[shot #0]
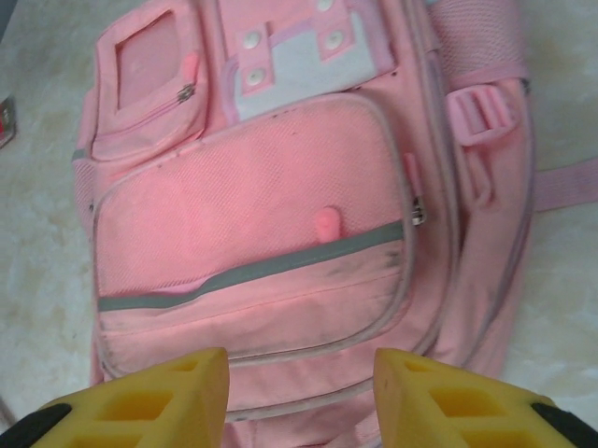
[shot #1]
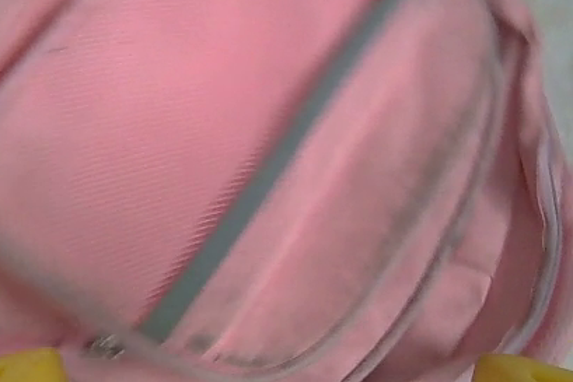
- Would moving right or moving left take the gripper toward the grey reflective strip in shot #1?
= left
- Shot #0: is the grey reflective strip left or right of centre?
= right
